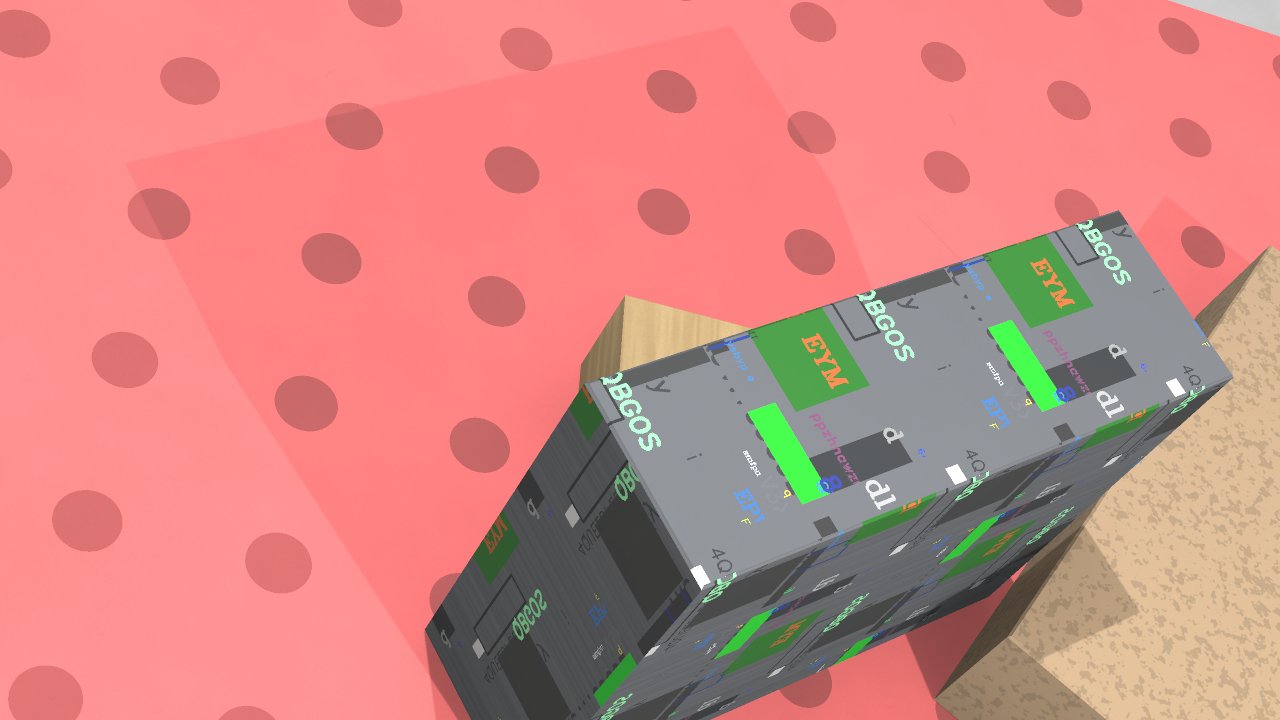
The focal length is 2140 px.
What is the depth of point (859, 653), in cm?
67.9
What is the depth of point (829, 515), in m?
0.521
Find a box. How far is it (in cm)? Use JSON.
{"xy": [820, 482], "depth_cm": 52.6}
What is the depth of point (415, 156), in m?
0.723
